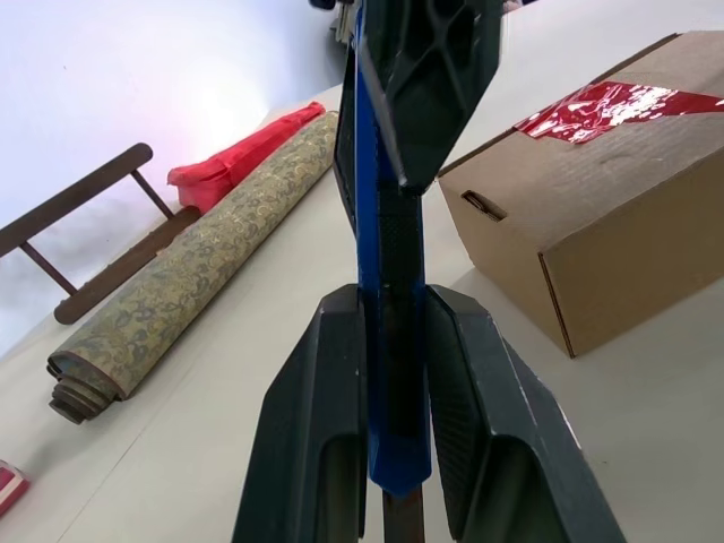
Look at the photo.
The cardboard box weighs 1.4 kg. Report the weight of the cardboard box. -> The cardboard box weighs 1.4 kg.
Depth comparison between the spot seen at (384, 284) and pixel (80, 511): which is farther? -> pixel (80, 511)
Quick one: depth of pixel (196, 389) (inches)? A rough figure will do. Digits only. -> 12
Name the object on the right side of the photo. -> A cardboard box
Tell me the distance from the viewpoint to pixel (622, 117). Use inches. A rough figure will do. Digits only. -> 7
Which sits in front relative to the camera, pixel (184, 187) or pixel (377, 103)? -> pixel (377, 103)
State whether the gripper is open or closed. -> Closed around an object
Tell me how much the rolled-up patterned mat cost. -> I can't tell the mat's price from the photo.
